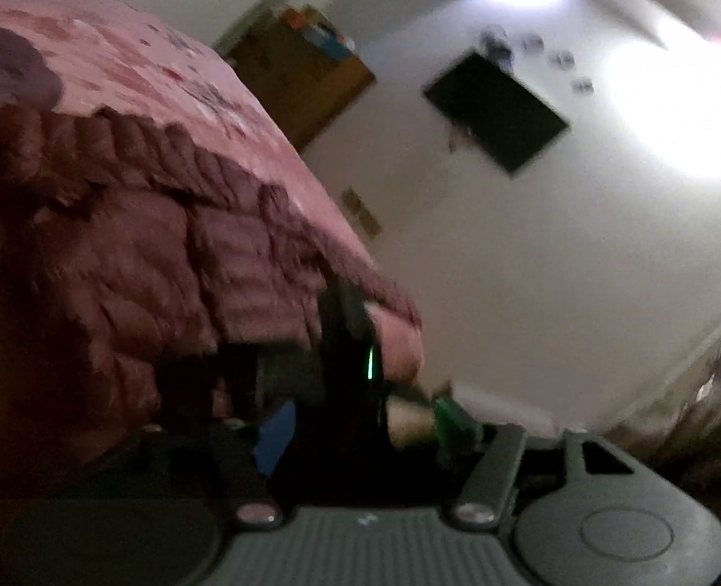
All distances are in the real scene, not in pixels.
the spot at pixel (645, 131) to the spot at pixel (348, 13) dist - 6.5 feet
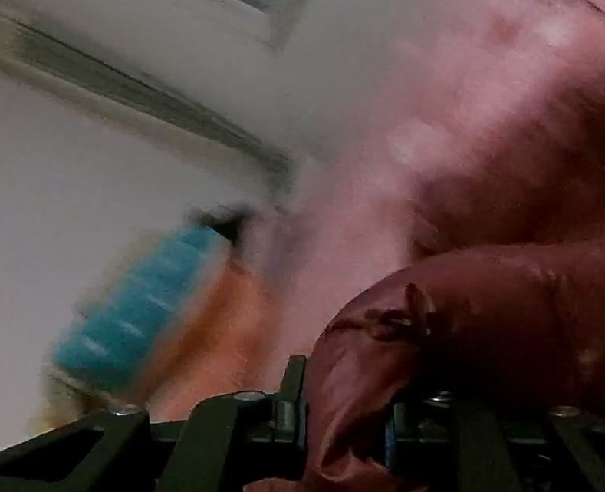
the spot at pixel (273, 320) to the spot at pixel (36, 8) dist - 7.5 feet
